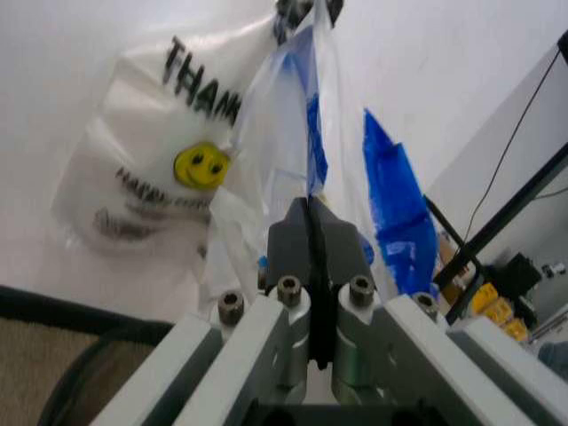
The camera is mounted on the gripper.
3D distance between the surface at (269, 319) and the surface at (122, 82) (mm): 371
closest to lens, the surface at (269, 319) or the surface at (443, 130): surface at (269, 319)
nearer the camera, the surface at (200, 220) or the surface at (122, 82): surface at (122, 82)
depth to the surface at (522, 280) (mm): 4003
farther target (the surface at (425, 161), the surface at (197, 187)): surface at (425, 161)
